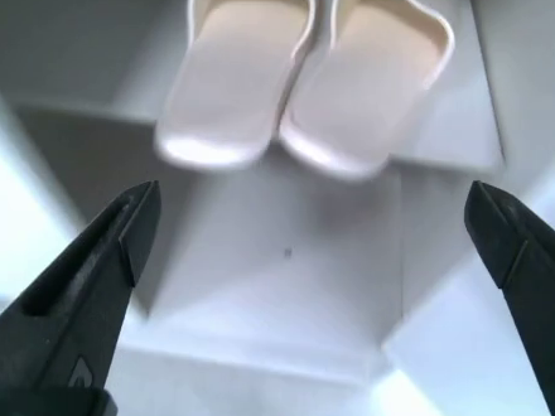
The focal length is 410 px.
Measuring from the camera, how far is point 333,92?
11.06 inches

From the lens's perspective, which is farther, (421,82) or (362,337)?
(362,337)

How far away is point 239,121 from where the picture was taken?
0.886ft

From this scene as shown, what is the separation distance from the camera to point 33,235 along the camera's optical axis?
29.3 cm

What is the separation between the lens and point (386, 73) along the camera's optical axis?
0.289 metres

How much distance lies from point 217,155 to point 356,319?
1.018ft

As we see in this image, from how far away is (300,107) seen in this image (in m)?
0.273

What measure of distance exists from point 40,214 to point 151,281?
251 millimetres

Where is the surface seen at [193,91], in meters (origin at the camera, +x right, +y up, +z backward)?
(-0.056, 0.079, -0.281)

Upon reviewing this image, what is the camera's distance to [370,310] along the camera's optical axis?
0.495 metres

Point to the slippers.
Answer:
[303,77]

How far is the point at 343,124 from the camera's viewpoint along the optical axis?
27.0 cm

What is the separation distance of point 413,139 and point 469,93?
0.060 metres

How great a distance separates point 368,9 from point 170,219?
1.171 feet

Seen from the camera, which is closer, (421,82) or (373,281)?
(421,82)

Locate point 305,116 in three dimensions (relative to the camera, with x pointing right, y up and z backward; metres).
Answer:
(0.019, 0.059, -0.269)

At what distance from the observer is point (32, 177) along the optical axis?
25.0 cm
